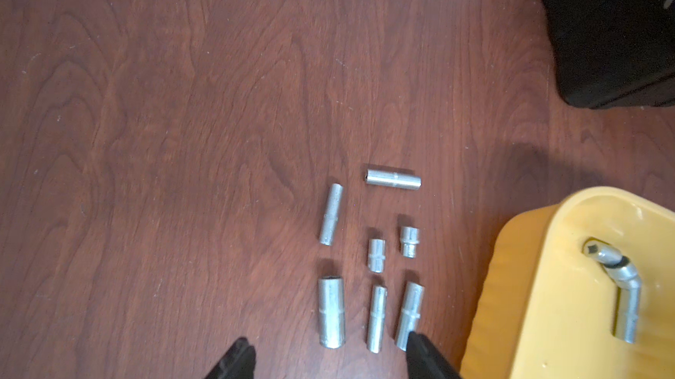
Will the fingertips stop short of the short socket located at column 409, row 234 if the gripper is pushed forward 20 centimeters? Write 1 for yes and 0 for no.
0
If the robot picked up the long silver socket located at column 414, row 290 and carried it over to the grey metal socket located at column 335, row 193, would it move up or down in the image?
Up
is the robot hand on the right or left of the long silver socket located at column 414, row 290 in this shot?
Left
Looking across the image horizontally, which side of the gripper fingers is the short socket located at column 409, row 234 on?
Right
